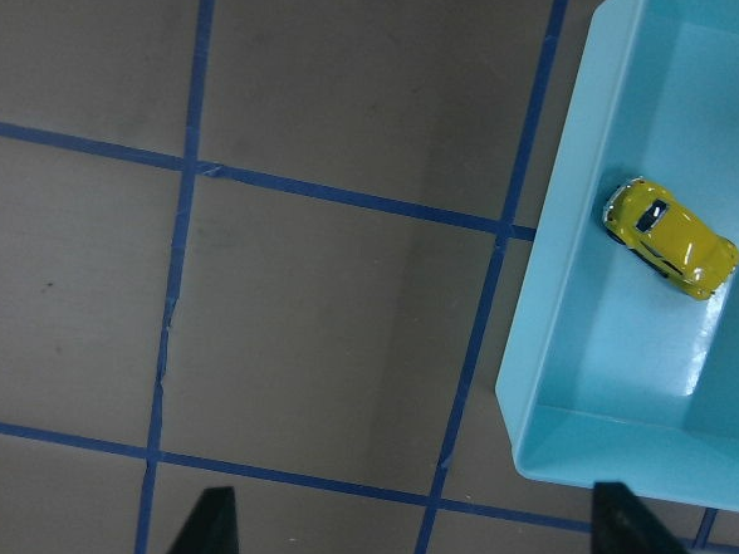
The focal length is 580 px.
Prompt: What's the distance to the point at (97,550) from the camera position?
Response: 20.0 inches

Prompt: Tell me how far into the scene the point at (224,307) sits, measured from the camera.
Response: 17.9 inches

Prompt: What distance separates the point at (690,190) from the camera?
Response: 17.1 inches

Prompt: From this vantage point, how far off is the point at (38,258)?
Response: 17.4 inches

